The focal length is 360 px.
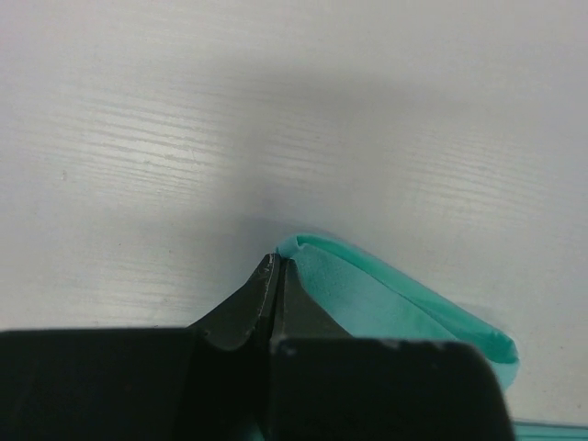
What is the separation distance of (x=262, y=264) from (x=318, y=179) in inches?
2.02

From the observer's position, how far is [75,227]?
0.508ft

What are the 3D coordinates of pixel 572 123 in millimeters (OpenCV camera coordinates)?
(137, -49, 175)

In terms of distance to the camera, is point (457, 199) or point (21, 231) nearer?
point (21, 231)

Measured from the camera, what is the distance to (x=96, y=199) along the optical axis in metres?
0.154

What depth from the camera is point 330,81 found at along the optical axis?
0.156 meters

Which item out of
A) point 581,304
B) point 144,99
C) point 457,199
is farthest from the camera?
point 581,304

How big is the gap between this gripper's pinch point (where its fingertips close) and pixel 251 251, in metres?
0.023

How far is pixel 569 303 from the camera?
197 mm

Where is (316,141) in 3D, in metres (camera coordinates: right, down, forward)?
(0.011, -0.037, 0.161)

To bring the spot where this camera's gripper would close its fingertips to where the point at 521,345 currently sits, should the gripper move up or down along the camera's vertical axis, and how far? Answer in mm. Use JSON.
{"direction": "down", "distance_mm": 50}

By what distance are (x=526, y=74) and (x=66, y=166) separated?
209 mm

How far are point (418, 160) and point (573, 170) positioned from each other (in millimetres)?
84

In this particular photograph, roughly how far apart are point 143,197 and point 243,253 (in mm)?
50

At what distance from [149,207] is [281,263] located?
0.216 feet

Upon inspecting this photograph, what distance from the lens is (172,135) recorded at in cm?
15.2

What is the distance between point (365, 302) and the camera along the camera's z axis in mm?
179

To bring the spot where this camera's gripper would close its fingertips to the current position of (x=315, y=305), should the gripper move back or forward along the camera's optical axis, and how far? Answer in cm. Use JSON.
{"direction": "back", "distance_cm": 5.6}

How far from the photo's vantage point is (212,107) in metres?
0.152

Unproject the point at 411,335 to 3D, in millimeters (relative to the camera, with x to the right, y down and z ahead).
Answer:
(62, 58, 187)

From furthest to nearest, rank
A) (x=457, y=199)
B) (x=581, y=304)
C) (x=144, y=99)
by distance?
1. (x=581, y=304)
2. (x=457, y=199)
3. (x=144, y=99)

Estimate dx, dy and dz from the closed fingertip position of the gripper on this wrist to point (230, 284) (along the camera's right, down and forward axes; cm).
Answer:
(-2.4, 1.1, 2.0)

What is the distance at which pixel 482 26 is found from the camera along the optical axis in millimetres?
159

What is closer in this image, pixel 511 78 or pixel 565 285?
pixel 511 78

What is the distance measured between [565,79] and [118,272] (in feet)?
0.743

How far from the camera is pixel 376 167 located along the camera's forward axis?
6.55 inches

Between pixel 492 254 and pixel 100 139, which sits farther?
pixel 492 254
